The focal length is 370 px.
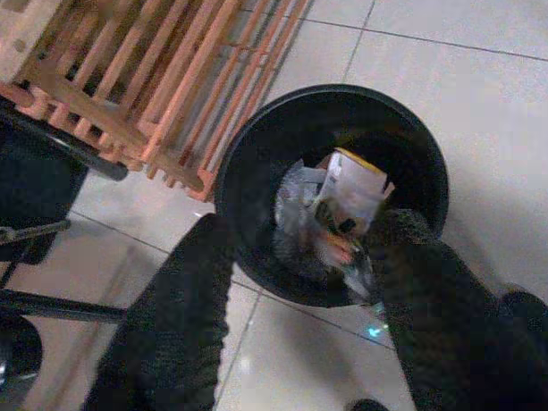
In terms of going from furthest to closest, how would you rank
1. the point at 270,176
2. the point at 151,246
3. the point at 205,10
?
the point at 151,246, the point at 270,176, the point at 205,10

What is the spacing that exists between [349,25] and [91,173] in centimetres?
61.1

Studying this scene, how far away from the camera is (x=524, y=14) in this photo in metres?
0.636

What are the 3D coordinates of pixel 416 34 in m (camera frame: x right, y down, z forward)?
(0.268, -0.322, 0.674)

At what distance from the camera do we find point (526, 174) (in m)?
0.580

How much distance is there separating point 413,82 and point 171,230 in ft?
1.736

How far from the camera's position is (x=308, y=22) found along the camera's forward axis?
72.9 cm

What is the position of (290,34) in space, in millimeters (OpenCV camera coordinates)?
(35, -351, 737)

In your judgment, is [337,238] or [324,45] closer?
[337,238]

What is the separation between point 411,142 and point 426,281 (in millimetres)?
378

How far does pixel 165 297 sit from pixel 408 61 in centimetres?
71.6

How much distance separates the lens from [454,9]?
668mm

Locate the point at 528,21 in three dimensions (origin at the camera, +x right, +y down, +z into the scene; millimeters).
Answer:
(449, -324, 632)

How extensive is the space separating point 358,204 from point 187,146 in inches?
12.58

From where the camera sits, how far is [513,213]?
1.876 feet

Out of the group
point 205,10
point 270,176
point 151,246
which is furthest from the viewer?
point 151,246

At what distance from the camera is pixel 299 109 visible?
1.498 feet

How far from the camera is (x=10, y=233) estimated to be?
500mm

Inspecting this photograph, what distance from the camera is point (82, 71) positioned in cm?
47.6

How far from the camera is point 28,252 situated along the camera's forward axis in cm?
70.7

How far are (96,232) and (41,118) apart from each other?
297mm

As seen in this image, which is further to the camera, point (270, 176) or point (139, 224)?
point (139, 224)

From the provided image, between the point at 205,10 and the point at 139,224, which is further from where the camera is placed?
the point at 139,224
